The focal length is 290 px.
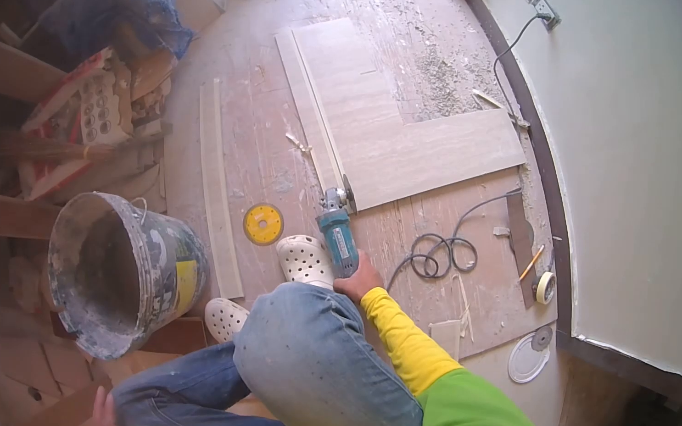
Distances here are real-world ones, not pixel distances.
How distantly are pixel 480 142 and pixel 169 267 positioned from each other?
81.6 cm

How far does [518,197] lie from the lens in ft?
2.27

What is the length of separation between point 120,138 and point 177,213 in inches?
10.74

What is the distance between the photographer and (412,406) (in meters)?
0.28

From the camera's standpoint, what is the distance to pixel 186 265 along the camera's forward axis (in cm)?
52.5

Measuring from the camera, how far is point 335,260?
0.60 m

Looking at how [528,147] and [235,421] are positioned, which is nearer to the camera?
[235,421]

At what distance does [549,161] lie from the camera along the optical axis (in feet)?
2.20

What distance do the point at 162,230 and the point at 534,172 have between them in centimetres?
99.2

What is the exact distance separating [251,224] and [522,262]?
757 mm

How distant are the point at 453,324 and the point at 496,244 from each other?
24.9 centimetres

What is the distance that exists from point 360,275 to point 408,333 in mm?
162

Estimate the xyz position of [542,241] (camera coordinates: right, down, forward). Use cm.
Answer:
(61.4, 7.2, 70.3)

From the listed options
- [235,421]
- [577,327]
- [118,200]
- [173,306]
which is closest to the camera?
[235,421]

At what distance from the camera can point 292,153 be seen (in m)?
0.70

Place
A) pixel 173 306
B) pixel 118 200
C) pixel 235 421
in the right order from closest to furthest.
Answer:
1. pixel 235 421
2. pixel 118 200
3. pixel 173 306

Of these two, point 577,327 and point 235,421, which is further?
point 577,327

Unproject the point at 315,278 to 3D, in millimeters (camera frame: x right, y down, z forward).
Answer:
(-58, 148, 625)

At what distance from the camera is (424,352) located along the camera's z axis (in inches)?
16.02

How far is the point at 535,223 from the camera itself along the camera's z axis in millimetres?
708

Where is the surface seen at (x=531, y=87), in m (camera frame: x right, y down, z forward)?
(0.597, -0.412, 0.686)

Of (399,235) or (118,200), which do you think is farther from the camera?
(399,235)

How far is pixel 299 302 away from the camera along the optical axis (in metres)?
0.23
